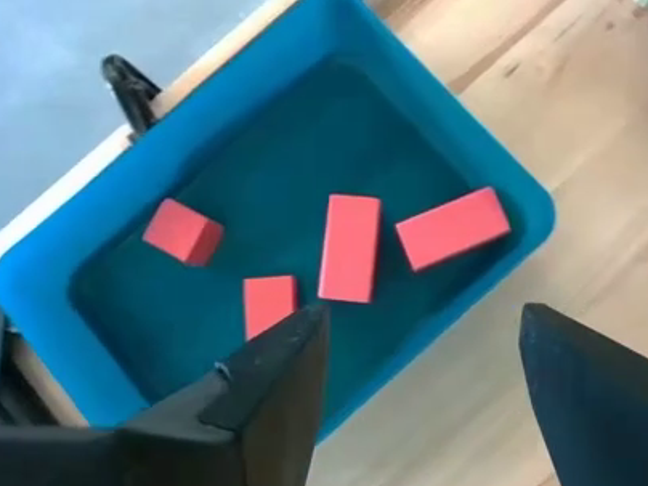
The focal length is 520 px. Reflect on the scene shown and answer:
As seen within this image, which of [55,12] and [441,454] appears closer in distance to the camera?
[441,454]

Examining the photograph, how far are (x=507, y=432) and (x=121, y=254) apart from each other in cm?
26.9

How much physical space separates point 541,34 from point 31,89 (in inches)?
53.60

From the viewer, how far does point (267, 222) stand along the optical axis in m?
0.344

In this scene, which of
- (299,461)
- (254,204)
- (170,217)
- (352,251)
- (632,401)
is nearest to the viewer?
(632,401)

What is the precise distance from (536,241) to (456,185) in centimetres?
8.2

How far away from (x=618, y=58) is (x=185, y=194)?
30.1 centimetres

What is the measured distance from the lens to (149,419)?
6.4 centimetres

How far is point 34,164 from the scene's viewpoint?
1.333 metres

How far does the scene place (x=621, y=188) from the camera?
1.021 feet

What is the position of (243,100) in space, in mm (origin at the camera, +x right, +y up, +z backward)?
(-48, 87, -325)

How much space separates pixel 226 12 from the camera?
4.292 ft

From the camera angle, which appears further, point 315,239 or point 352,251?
point 315,239

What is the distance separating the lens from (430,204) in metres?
0.328

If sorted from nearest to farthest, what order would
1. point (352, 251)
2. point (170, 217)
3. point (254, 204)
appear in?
point (352, 251) < point (170, 217) < point (254, 204)

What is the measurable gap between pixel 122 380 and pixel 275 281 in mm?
109

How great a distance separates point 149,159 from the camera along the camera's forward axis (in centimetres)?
31.4

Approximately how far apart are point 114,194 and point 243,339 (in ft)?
0.376

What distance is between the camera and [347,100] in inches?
13.59

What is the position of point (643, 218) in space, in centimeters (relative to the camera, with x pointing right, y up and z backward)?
(20.3, 1.5, -30.6)

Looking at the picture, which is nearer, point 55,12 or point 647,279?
point 647,279

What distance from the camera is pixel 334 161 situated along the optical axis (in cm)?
34.2

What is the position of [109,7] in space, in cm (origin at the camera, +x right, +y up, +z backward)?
(-53.0, 59.0, -135.9)
